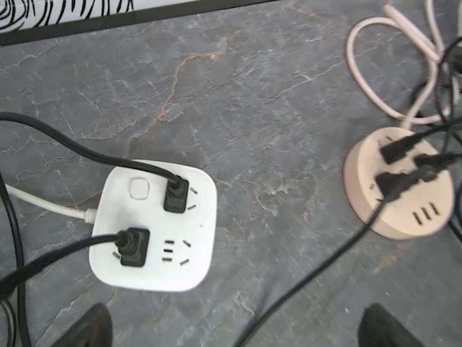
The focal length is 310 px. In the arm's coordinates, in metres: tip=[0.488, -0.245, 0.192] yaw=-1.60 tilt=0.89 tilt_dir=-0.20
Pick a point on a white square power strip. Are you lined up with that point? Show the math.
White square power strip: pixel (174, 269)
Going straight down, the gripper lands at: (193, 292)
Error right in the image ≈ -0.018 m
Error up in the image ≈ 0.017 m
Image right, in the arm's axes = (cos(yaw), sin(yaw)) = (cos(-1.60), sin(-1.60)) = (-0.029, -1.000)
Image up, in the arm's axes = (-sin(yaw), cos(yaw)) = (1.000, -0.029)
Move = error right · image right + error up · image up = -0.018 · (-0.029, -1.000) + 0.017 · (1.000, -0.029) = (0.018, 0.018) m
Goal = tip + move = (0.488, -0.245) + (0.018, 0.018) = (0.506, -0.227) m
Distance to move = √(0.018² + 0.018²) = 0.025 m
Lined up (within 0.02 m)? 0.025 ≥ 0.02, so no
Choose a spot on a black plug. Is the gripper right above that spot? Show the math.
Black plug: pixel (177, 186)
Going straight down, the gripper lands at: (193, 292)
Error right in the image ≈ -0.020 m
Error up in the image ≈ 0.076 m
Image right, in the arm's axes = (cos(yaw), sin(yaw)) = (cos(-1.60), sin(-1.60)) = (-0.029, -1.000)
Image up, in the arm's axes = (-sin(yaw), cos(yaw)) = (1.000, -0.029)
Move = error right · image right + error up · image up = -0.020 · (-0.029, -1.000) + 0.076 · (1.000, -0.029) = (0.077, 0.018) m
Goal = tip + move = (0.488, -0.245) + (0.077, 0.018) = (0.565, -0.227) m
Distance to move = √(0.077² + 0.018²) = 0.079 m
Lined up (within 0.02 m)? 0.079 ≥ 0.02, so no
